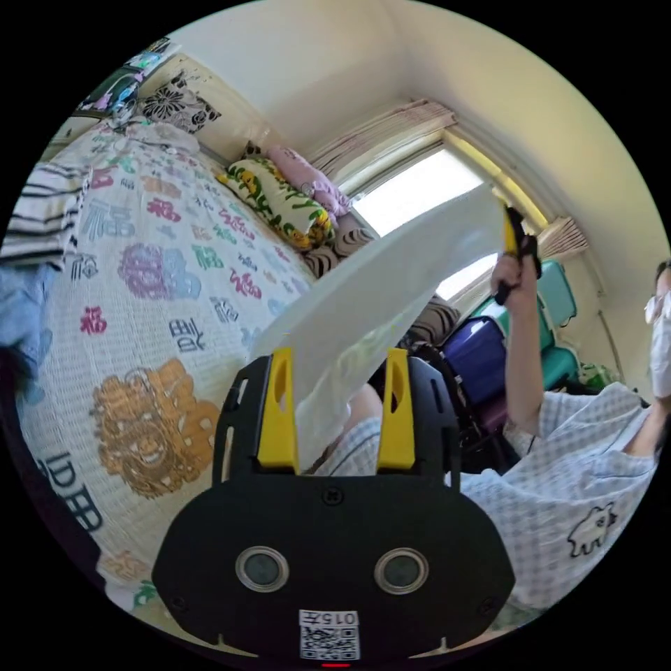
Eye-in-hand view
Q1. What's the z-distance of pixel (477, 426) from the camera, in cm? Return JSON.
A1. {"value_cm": 79.1}

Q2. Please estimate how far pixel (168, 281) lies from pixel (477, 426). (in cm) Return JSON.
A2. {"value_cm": 126.8}

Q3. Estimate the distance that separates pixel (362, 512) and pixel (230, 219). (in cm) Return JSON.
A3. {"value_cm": 96.4}

